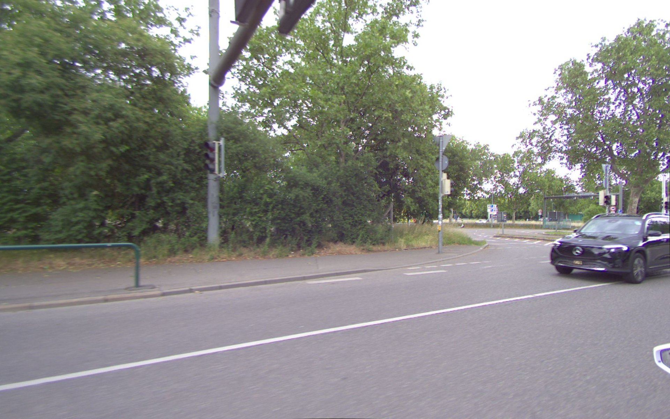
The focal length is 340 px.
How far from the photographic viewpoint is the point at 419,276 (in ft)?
27.9

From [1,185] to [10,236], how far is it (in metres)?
1.39

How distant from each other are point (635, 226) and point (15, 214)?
17.8m

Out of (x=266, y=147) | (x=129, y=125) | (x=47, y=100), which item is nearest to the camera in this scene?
(x=47, y=100)

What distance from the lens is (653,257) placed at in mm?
8752

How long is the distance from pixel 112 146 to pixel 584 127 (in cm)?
3037

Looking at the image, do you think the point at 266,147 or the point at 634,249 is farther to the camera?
the point at 266,147

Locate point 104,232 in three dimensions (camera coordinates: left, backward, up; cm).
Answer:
(665, -979, -57)

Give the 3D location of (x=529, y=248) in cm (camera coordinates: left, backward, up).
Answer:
(-892, -1597, -163)

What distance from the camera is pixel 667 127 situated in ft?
85.1

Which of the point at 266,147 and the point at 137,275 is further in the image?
the point at 266,147

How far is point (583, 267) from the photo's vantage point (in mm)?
10092

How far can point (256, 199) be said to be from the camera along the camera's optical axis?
11.4 meters

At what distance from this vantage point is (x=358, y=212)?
553 inches

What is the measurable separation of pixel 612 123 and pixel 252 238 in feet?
90.1

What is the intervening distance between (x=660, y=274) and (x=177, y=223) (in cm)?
1377

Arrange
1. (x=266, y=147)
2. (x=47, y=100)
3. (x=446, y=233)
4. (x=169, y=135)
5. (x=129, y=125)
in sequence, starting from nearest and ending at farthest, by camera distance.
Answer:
(x=47, y=100)
(x=129, y=125)
(x=169, y=135)
(x=266, y=147)
(x=446, y=233)

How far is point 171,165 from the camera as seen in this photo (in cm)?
1012

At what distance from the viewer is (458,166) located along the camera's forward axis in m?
24.1

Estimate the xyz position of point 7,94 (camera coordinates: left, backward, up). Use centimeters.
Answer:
(646, -671, 220)

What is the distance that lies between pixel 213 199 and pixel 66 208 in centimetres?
370

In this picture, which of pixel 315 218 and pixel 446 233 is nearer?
pixel 315 218

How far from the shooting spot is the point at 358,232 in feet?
46.0
